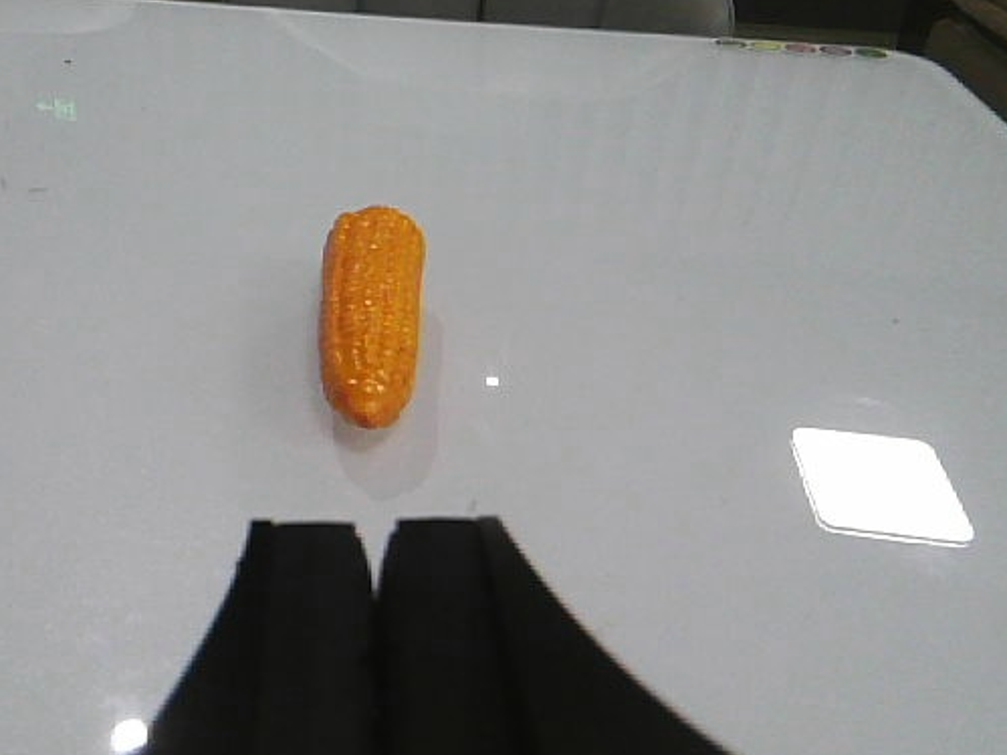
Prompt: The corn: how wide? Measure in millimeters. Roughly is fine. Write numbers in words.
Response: Forty-one millimetres

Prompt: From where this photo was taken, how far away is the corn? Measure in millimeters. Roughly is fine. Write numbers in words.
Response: Three hundred ninety-four millimetres

